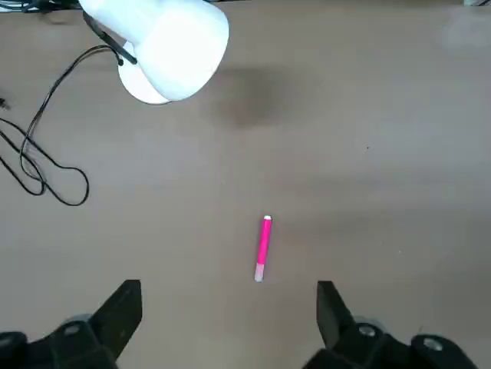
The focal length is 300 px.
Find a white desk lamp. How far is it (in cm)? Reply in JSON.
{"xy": [165, 46], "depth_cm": 29.0}
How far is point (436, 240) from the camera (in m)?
0.61
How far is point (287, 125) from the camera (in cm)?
58.6
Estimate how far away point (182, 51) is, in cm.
29.2
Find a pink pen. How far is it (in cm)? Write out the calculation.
Location: (262, 247)
Opposite edges: (258, 282), (268, 215)
Size in the image = sqrt((268 - 258)^2 + (282 - 215)^2) = 68 px
Actual size: about 13.5 cm
Depth = focal length * actual size / size in the image = 300 * 13.5 / 68 = 59.6 cm
